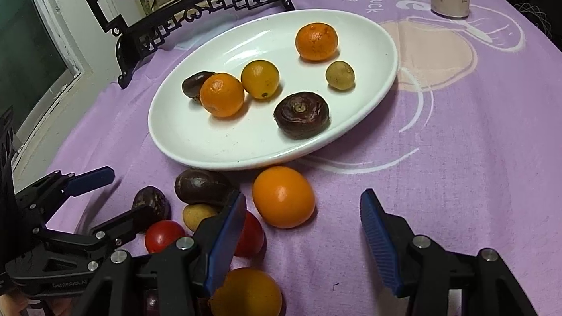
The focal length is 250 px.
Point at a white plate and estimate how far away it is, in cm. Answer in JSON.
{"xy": [185, 132], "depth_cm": 22.0}
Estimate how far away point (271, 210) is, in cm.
13.3
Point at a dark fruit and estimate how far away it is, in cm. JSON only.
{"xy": [302, 114], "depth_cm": 17.6}
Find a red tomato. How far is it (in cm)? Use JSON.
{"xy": [251, 240], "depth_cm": 12.8}
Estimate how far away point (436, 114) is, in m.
0.18
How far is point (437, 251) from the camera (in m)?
0.07
